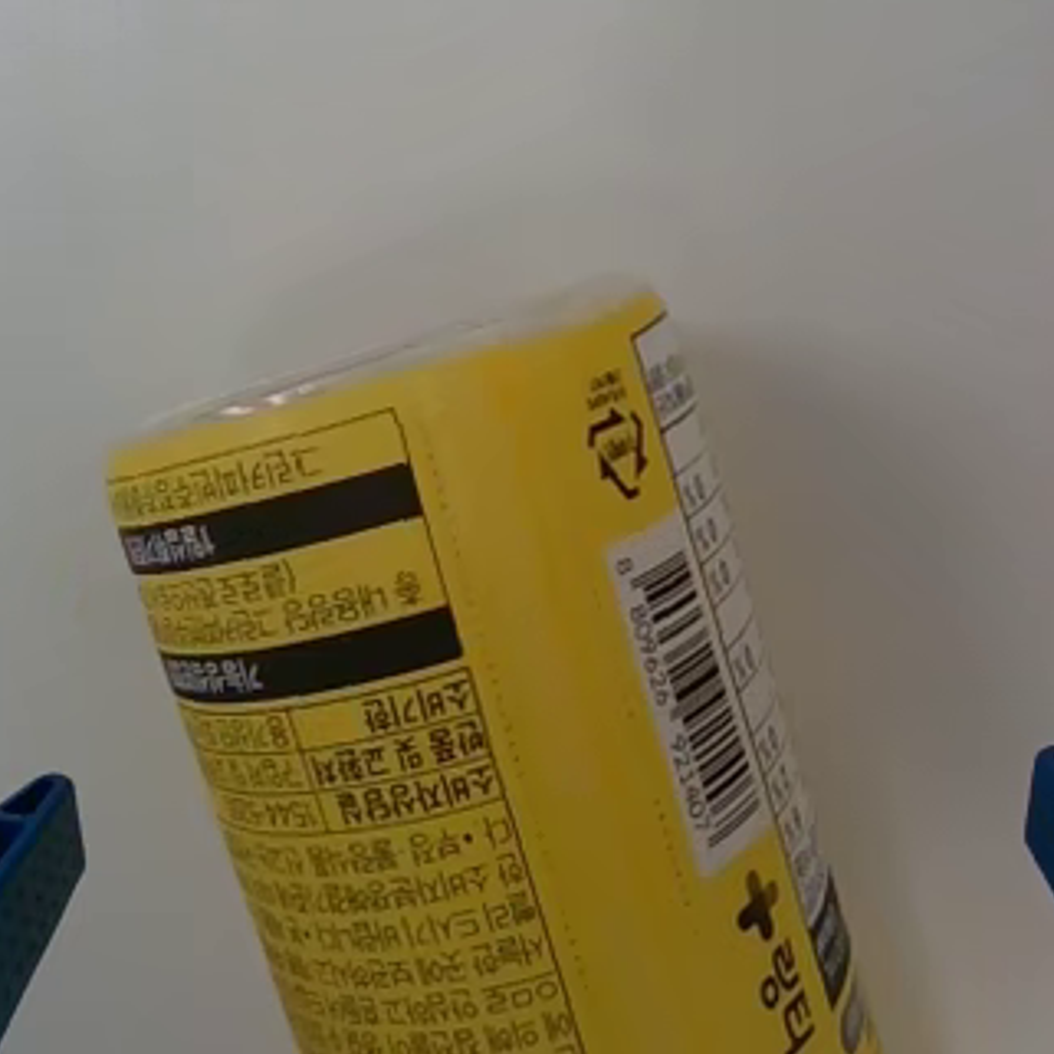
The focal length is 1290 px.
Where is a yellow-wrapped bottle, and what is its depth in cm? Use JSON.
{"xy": [563, 917], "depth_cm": 11.7}
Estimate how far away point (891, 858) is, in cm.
17.8
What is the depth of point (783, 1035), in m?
0.125
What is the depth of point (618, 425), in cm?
12.1
